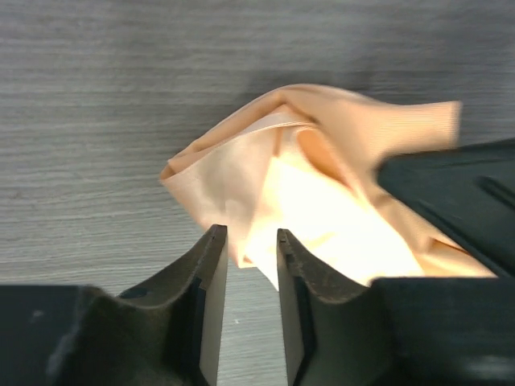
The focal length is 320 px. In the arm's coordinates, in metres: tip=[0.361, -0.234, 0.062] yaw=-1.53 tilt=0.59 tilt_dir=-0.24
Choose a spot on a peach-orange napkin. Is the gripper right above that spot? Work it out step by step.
Peach-orange napkin: pixel (290, 162)
Spot straight below the gripper: (242, 212)
Offset right in the image ≈ 0.025 m
Offset up in the image ≈ 0.029 m
Image right, in the arm's axes = (cos(yaw), sin(yaw)) = (cos(-1.53), sin(-1.53)) = (0.041, -0.999)
Image up, in the arm's axes = (-sin(yaw), cos(yaw)) = (0.999, 0.041)
Move = offset right * image right + offset up * image up = 0.025 * (0.041, -0.999) + 0.029 * (0.999, 0.041) = (0.030, -0.024) m
Target = tip + move = (0.361, -0.234) + (0.030, -0.024) = (0.391, -0.258) m
Length of the move = sqrt(0.030^2 + (-0.024)^2) = 0.038 m
Lined up (within 0.02 m)? 0.038 >= 0.02, so no
